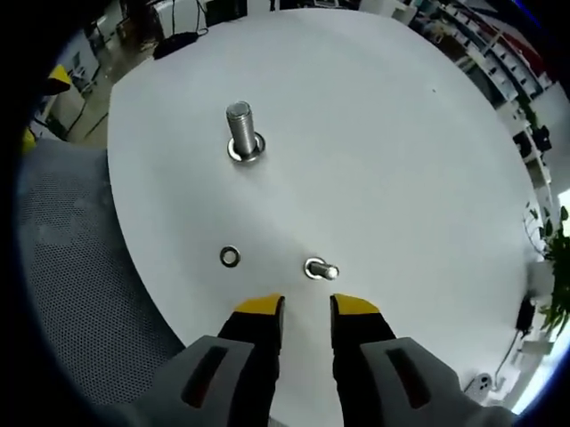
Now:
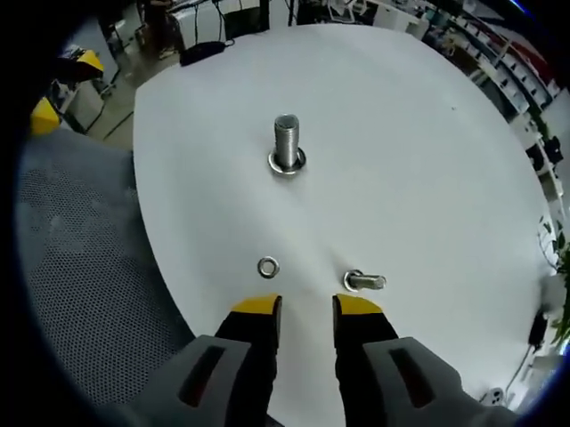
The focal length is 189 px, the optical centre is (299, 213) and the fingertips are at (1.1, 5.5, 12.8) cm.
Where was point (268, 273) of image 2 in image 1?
[230, 262]
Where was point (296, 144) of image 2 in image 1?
[251, 131]
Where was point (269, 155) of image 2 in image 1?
[229, 143]
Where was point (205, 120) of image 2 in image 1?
[172, 112]
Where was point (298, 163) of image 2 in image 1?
[257, 149]
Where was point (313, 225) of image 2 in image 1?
[274, 213]
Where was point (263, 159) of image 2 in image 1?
[222, 148]
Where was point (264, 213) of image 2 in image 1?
[224, 203]
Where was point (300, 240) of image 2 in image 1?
[261, 228]
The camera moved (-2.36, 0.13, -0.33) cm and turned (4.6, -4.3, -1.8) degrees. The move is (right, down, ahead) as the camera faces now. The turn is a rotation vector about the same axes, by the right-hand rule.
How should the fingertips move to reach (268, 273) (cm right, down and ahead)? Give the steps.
In image 1: (230, 262)
Lens distortion: too large to triangulate
Depth ≈ 15.9 cm
Right of the camera ≈ -2.8 cm
Down from the camera ≈ 5.4 cm
Offset = (right, down, depth) - fingertips = (-2.8, 5.4, 15.9) - (1.1, 5.5, 12.8) = (-3.9, -0.1, 3.1) cm
Between the fingers? no
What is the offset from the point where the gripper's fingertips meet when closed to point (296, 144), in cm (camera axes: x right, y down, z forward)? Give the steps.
In image 1: (251, 131)
Lens distortion: too large to triangulate
Depth ≈ 15.2 cm
Right of the camera ≈ -0.3 cm
Down from the camera ≈ -5.8 cm
Offset = (right, down, depth) - fingertips = (-0.3, -5.8, 15.2) - (1.1, 5.5, 12.8) = (-1.4, -11.3, 2.4) cm
Between the fingers? no
